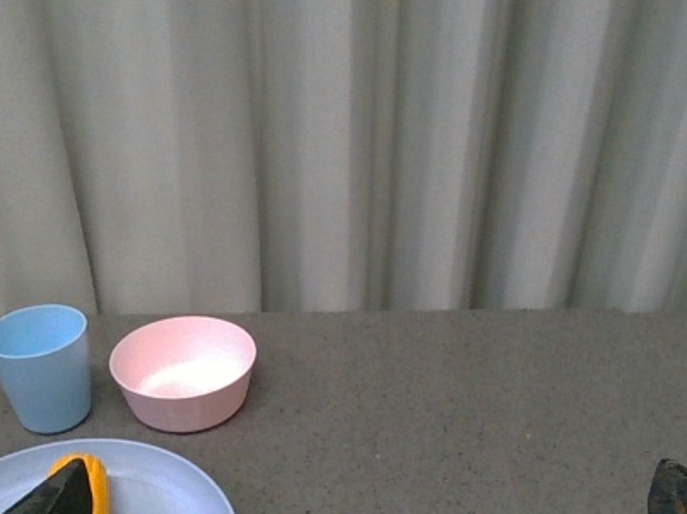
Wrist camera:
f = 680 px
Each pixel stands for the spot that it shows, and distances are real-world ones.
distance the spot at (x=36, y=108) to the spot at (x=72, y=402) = 26.1cm
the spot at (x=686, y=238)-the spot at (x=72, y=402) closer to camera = the spot at (x=72, y=402)
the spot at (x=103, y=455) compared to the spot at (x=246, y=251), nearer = the spot at (x=103, y=455)
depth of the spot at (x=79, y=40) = 58.8cm
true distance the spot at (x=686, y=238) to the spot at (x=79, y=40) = 60.4cm
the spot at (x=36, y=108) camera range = 58.9cm
